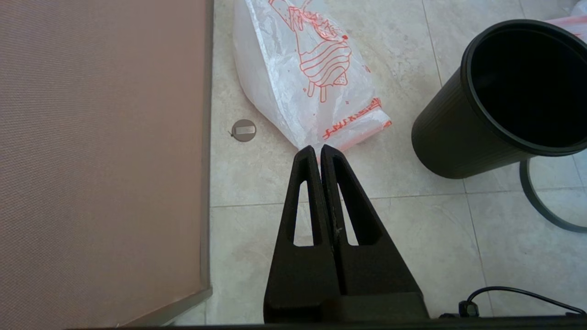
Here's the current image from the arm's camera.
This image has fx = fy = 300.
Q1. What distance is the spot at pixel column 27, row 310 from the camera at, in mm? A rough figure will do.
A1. 228mm

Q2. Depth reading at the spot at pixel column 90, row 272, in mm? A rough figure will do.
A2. 297mm

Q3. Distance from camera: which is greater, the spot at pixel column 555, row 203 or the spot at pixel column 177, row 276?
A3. the spot at pixel column 555, row 203

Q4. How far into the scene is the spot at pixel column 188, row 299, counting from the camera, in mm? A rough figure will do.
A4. 495mm

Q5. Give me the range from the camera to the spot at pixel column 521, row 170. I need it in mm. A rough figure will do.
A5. 732mm

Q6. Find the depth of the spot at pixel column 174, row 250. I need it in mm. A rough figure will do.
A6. 477mm

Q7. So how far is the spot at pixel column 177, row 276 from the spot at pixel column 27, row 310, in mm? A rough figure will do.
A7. 259mm

